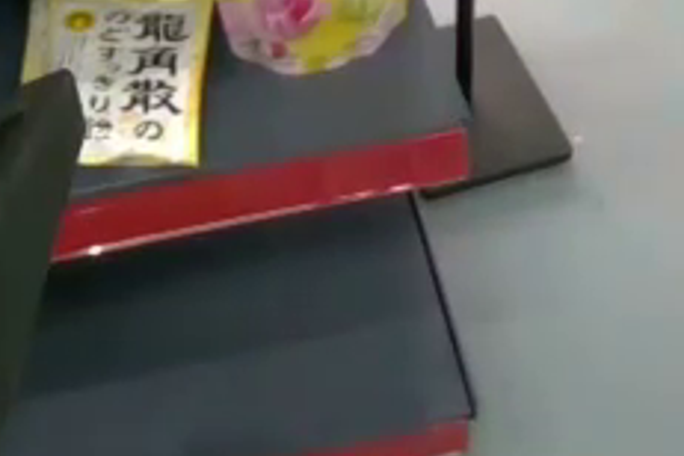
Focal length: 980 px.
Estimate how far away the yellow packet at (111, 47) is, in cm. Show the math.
Physical span ≈ 14.9 cm
Edge pixels: (27, 40), (207, 55)
Span in the image = √((207 - 27)² + (55 - 40)²) = 181 px
Depth = focal length × physical span / span in the image = 980 × 14.9 / 181 = 80.7 cm
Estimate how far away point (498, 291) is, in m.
1.233
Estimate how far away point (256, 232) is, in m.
1.160
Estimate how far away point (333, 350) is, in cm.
108.3
